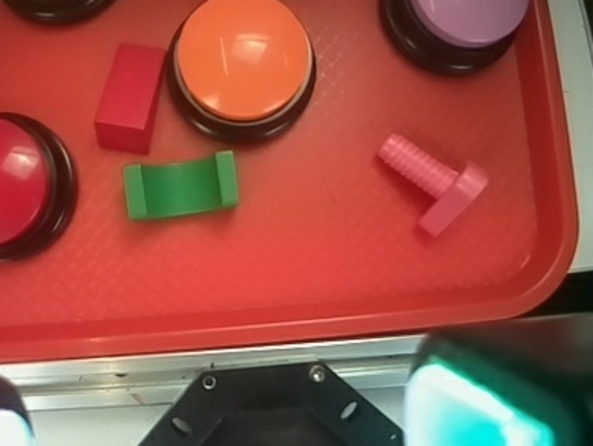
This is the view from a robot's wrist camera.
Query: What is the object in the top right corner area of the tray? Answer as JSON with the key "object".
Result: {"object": "purple push button with a black base"}
Query: Point (149, 425) and point (527, 122): which is further from the camera?
Result: point (527, 122)
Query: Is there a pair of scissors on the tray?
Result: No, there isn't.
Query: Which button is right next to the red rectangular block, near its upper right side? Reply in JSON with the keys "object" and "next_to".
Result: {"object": "orange button", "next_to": "red rectangular block"}
